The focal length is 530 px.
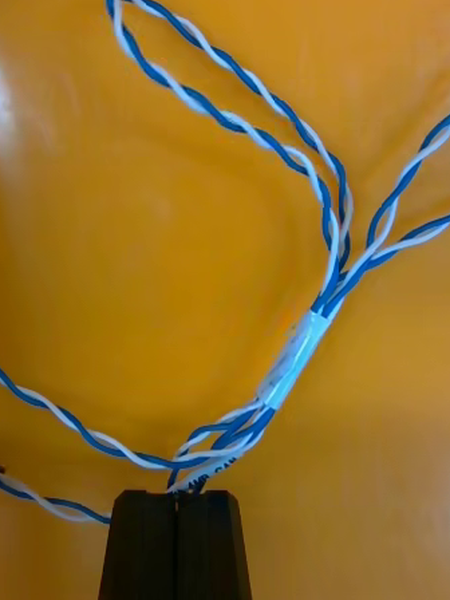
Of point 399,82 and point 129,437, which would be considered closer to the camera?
point 399,82

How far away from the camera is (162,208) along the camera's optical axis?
0.103 meters

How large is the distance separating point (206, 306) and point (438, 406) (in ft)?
0.175

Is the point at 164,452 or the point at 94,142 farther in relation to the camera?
the point at 164,452

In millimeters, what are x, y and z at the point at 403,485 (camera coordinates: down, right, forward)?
(40, 39, 123)

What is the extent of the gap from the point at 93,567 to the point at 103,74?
4.39 inches

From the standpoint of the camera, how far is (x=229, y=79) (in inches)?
3.78

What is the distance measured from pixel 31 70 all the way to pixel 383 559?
0.130 m

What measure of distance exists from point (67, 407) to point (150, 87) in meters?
0.069

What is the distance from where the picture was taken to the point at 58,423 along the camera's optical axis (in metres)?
0.117

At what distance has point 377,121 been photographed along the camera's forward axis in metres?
0.099

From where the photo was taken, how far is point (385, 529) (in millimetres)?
126

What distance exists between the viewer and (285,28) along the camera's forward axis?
9.4cm

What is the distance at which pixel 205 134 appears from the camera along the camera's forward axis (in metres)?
0.099

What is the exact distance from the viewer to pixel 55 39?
0.303 feet

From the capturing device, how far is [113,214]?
4.04 inches

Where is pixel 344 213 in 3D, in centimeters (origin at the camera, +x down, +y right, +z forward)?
(-1.7, 2.3, 10.4)

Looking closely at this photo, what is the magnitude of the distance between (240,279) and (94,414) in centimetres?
4.4

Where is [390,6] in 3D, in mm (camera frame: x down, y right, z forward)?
(-53, 30, 93)

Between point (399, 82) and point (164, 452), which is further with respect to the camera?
point (164, 452)

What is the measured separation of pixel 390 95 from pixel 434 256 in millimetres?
33
